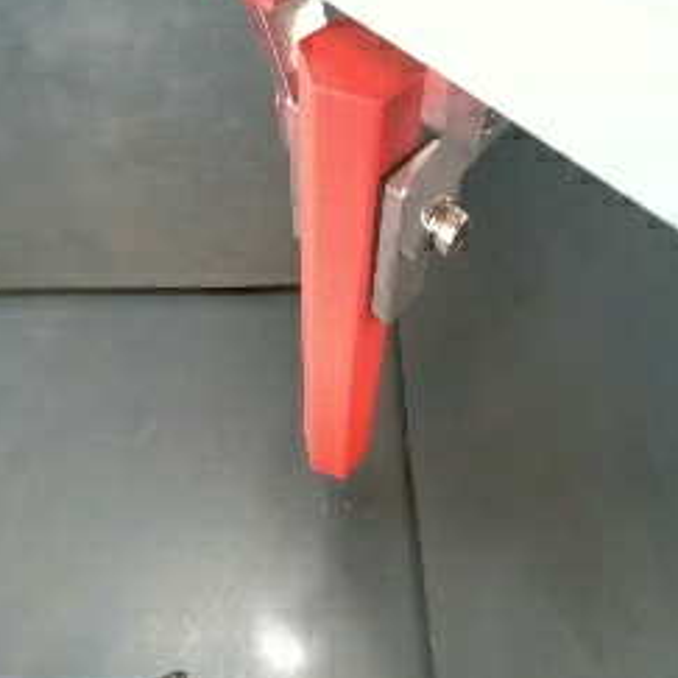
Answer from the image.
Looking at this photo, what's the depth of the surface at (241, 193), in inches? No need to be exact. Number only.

13

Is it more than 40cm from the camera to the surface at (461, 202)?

nope

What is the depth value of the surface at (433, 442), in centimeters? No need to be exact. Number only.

26

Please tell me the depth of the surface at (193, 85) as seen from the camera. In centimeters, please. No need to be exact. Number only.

32

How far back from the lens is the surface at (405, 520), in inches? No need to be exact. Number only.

10

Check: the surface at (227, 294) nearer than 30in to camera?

yep

